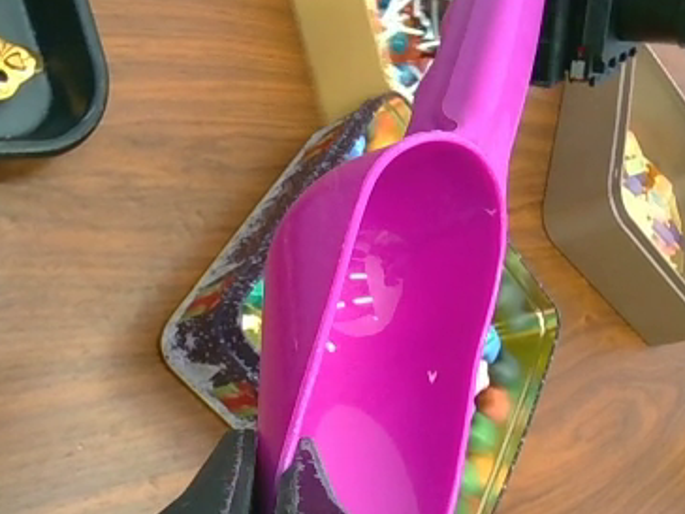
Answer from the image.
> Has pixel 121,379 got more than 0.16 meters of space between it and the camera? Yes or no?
yes
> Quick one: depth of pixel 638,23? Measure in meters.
0.397
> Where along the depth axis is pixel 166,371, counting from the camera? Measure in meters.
0.302
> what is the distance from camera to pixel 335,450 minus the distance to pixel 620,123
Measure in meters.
-0.378
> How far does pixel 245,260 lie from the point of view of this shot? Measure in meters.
0.302
